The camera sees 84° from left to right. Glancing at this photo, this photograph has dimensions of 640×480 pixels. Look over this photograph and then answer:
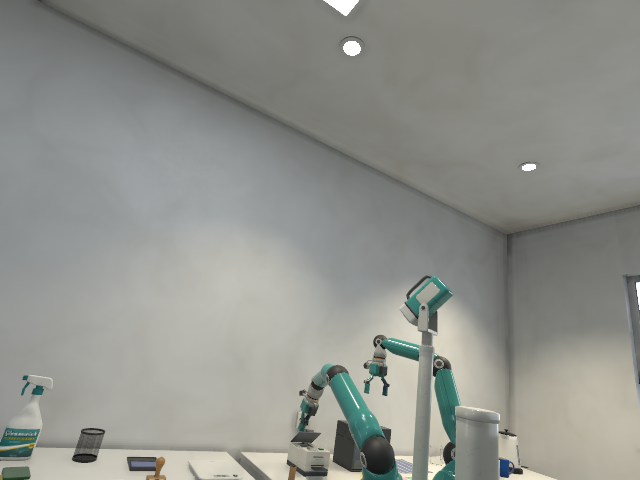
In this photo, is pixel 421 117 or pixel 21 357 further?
pixel 421 117

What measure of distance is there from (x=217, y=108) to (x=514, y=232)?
9.197ft

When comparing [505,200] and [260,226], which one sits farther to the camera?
[505,200]

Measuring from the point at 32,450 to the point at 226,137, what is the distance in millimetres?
1633

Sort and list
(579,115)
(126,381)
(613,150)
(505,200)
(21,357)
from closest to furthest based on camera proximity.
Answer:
(21,357) → (126,381) → (579,115) → (613,150) → (505,200)

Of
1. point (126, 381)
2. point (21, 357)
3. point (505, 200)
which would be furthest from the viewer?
point (505, 200)

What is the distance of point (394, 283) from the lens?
2.53 meters

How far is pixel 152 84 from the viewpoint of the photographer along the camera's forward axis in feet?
6.27

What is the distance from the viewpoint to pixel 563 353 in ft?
8.86

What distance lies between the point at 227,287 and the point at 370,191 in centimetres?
125.1

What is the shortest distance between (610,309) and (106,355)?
3.15 m

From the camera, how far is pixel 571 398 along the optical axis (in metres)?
2.57

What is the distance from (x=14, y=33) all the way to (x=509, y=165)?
9.119 feet

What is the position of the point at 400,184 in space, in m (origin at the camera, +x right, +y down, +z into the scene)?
(0.623, -0.429, 2.766)

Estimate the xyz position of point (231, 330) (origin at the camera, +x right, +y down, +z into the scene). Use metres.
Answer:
(-0.463, 0.473, 1.869)

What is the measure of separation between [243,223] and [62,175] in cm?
86.0

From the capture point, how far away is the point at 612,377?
2412 mm

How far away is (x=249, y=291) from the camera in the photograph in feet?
6.44

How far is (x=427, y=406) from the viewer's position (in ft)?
4.16

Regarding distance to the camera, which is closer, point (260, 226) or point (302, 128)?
point (260, 226)

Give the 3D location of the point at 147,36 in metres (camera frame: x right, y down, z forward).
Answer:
(-0.872, -1.028, 1.807)

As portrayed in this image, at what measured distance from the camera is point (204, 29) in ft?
5.62

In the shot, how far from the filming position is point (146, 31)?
177.8 centimetres
